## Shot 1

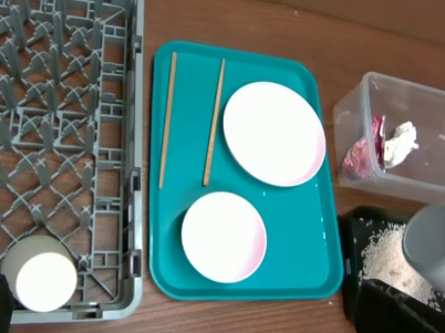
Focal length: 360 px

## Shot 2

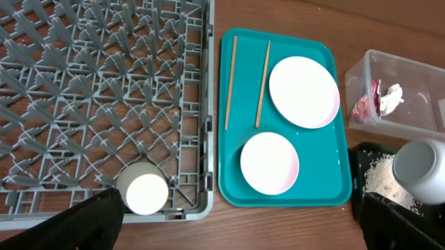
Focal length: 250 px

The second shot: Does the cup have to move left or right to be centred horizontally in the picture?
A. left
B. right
B.
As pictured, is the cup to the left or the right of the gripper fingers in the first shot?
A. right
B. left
B.
